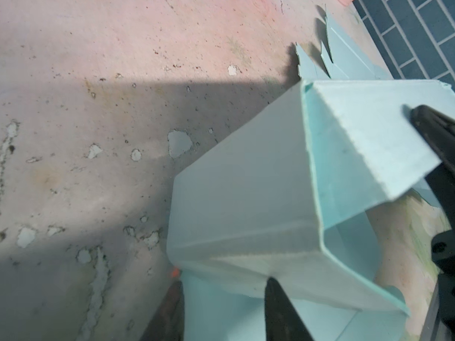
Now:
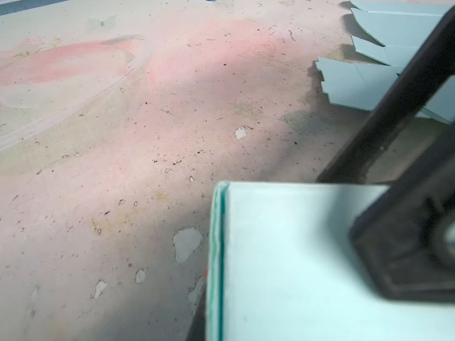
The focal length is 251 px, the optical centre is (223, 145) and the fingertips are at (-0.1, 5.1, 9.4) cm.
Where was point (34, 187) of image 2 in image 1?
out of view
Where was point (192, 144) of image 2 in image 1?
[192, 57]
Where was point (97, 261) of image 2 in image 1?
[91, 124]
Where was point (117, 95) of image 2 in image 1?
out of view
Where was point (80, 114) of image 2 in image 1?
out of view
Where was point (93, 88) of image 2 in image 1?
out of view
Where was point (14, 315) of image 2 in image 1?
out of view
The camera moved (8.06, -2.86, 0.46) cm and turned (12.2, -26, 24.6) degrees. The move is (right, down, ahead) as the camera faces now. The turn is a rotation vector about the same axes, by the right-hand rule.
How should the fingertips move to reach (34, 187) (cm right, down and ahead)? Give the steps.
Match in image 1: out of view, so can't triangulate
Depth ≈ 19.3 cm
Right of the camera ≈ -14.5 cm
Down from the camera ≈ 2.9 cm
Offset = (right, down, depth) - fingertips = (-14.5, 2.9, 19.3) - (-0.1, 5.1, 9.4) = (-14.4, -2.2, 9.9) cm
Would the fingertips close on that exact spot? no
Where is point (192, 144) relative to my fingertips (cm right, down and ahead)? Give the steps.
Match in image 1: (192, 57)
Lens distortion: small
Without the rotation = (192, 57) rotated by (-12.2, 26, -24.6) degrees = (282, 108)
Parallax in x = 282 - 192 = 90 px
Pixels from centre = 282 - 223 = 59 px
Depth = (focal length × move right - pixels from centre × move ahead) / parallax = (251 × 8.06 - 59 × 0.46) / 90 = (2023.06 - 27.14) / 90 = 1995.92 / 90 = 22.2 cm
Right of the camera = (x - centre x) × depth / focal length = (192 - 223) × 22.2 / 251 = -2.7 cm
Down from the camera = (y - centre y) × depth / focal length = (144 - 145) × 22.2 / 251 = -0.1 cm
Offset = (right, down, depth) - fingertips = (-2.7, -0.1, 22.2) - (-0.1, 5.1, 9.4) = (-2.6, -5.2, 12.8) cm
Would the fingertips close on that exact spot? no
